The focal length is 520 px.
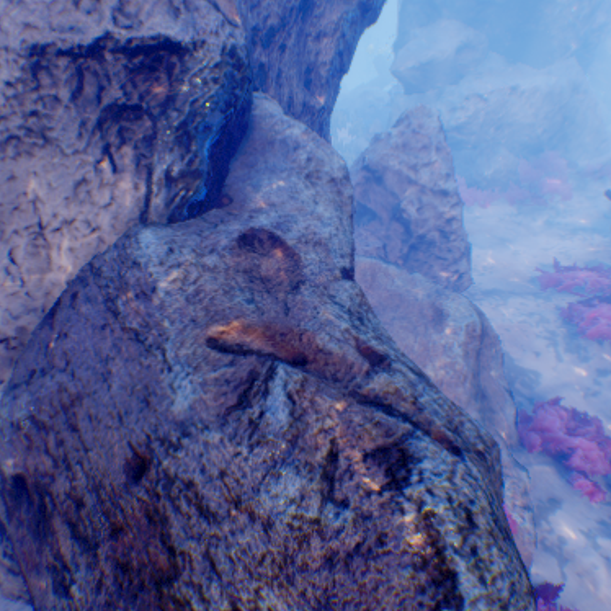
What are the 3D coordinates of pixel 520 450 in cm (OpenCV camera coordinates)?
(319, 213, 782)

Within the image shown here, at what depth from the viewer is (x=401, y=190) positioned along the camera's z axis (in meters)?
10.7

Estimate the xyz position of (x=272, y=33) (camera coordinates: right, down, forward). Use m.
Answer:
(-0.44, -3.63, 6.83)

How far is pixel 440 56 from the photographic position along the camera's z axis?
61.3 feet

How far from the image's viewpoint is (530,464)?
7507mm

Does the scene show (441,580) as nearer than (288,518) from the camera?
Yes

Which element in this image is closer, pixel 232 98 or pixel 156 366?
pixel 156 366

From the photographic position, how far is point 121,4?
4.16 metres

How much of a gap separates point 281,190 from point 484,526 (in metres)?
3.84

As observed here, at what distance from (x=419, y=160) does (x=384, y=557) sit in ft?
30.4

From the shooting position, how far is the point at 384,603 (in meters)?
2.34

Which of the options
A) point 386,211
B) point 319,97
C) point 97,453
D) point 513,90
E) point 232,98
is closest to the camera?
point 97,453

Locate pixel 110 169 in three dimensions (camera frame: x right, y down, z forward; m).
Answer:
(-1.63, -1.15, 4.35)

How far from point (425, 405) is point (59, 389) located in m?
2.48

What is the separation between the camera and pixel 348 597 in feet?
7.84

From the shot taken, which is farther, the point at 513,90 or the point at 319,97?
the point at 513,90

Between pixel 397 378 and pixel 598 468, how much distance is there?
5840mm

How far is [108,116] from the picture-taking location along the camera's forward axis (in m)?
4.35

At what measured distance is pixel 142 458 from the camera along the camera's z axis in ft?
10.0

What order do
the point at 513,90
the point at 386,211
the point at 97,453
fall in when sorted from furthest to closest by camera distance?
the point at 513,90 → the point at 386,211 → the point at 97,453

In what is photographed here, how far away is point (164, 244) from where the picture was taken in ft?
13.3

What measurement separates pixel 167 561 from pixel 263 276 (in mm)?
2299

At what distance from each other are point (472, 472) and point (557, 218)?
15586 mm
